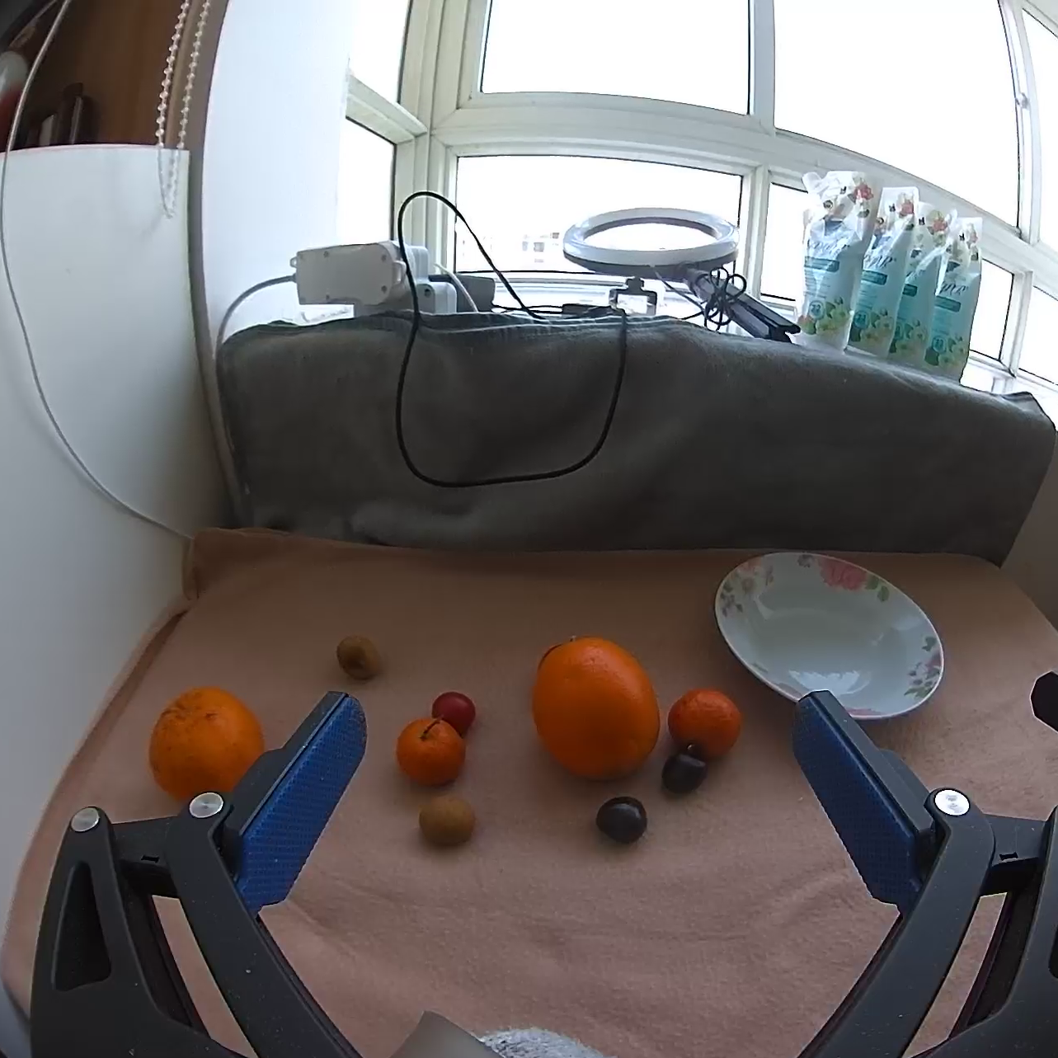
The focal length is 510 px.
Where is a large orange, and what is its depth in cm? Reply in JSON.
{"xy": [596, 705], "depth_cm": 23.8}
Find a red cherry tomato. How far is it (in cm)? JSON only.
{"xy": [454, 708], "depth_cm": 27.4}
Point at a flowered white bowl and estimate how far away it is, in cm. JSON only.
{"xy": [811, 623], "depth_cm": 36.2}
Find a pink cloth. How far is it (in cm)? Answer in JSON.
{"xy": [711, 943], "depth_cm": 17.2}
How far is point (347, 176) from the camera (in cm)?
59.8
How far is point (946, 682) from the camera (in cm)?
30.9
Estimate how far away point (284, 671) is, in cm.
29.9
